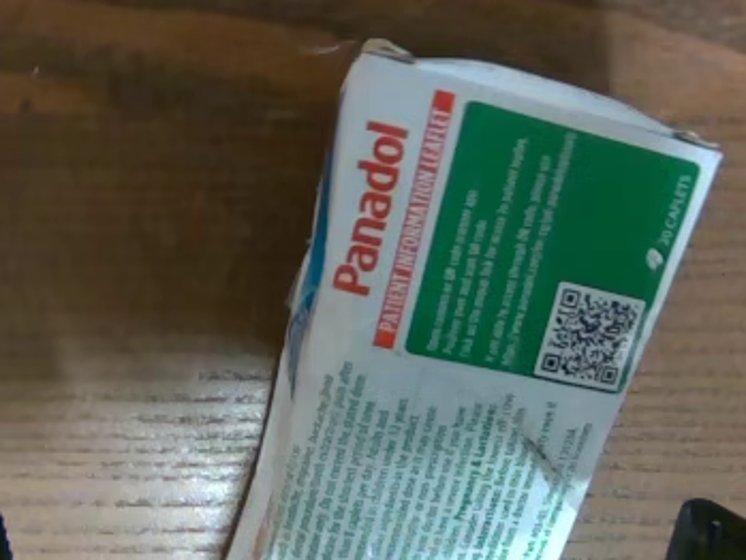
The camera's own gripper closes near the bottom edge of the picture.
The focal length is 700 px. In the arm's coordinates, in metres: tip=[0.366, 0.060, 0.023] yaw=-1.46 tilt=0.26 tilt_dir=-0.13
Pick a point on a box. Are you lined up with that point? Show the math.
Box: at (511, 193)
Where the gripper would land: (319, 523)
Offset right in the picture: about 0.024 m
Offset up in the picture: about 0.048 m
Picture right, in the arm's axes = (cos(yaw), sin(yaw)) = (cos(-1.46), sin(-1.46)) = (0.111, -0.994)
Picture up, in the arm's axes = (-sin(yaw), cos(yaw)) = (0.994, 0.111)
Move = offset right * picture right + offset up * picture up = 0.024 * (0.111, -0.994) + 0.048 * (0.994, 0.111) = (0.050, -0.019) m
Target = tip + move = (0.366, 0.060) + (0.050, -0.019) = (0.416, 0.041) m
Distance to move = sqrt(0.050^2 + (-0.019)^2) = 0.053 m
Lined up (within 0.02 m)? 0.053 >= 0.02, so no
